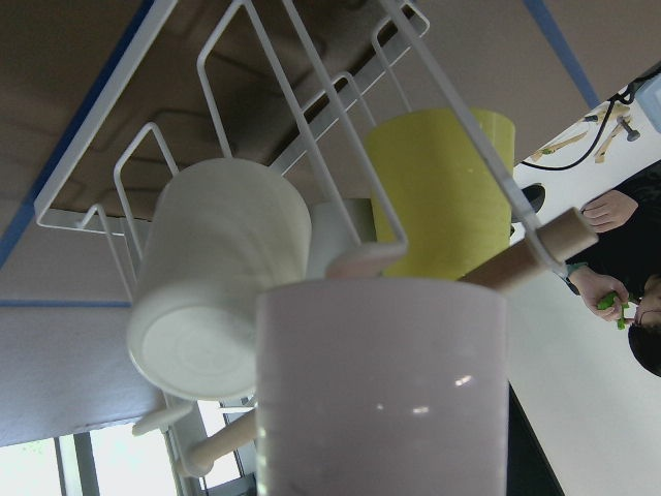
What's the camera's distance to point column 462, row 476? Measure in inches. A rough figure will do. 4 inches
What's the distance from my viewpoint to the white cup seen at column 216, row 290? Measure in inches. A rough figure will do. 6 inches
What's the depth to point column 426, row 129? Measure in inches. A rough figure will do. 8 inches
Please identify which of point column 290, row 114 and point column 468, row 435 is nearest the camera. point column 468, row 435
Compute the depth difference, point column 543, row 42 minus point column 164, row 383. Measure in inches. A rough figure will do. 7 inches
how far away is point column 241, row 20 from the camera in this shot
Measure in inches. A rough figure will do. 9 inches
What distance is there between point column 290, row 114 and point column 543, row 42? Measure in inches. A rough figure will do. 8 inches
